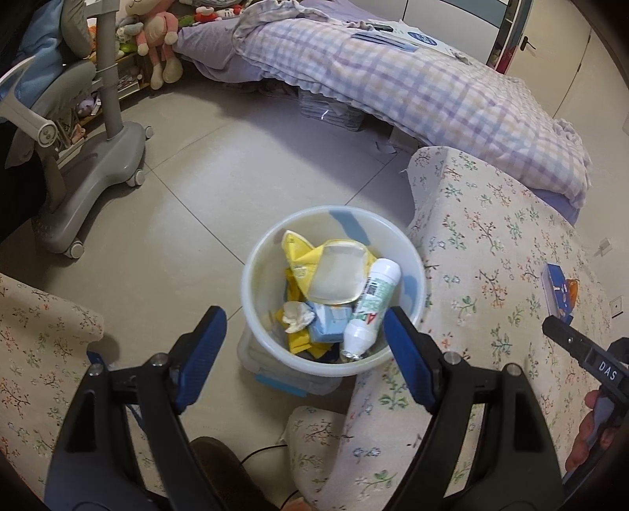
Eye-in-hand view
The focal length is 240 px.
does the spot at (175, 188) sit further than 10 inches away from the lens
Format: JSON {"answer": true}
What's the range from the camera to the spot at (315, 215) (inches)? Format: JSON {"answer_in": 11.0}
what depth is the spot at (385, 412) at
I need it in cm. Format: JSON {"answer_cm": 16.6}
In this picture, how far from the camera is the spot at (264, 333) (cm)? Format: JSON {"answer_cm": 20.6}
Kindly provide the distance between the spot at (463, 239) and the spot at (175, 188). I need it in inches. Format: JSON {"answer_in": 29.1}
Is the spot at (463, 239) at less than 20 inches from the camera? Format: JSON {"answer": true}
